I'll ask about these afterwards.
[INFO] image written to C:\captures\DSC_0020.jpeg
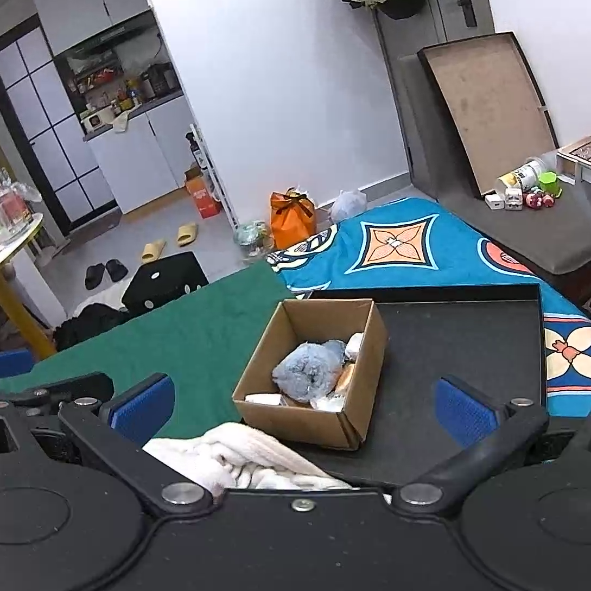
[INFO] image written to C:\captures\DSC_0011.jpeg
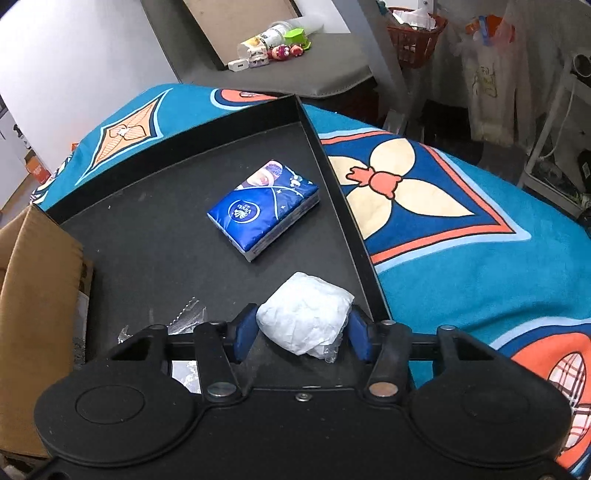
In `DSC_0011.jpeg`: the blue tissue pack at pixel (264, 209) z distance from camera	18.5 centimetres
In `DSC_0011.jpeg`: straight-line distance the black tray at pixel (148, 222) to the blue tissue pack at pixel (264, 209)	13.1 centimetres
